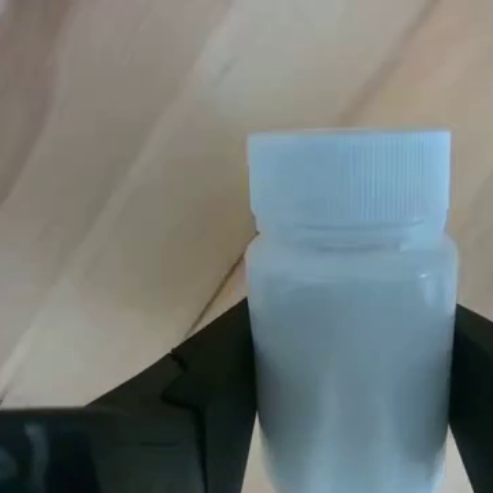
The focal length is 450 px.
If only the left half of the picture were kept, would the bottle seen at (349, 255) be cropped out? Yes
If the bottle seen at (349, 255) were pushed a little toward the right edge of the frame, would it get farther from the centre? Yes
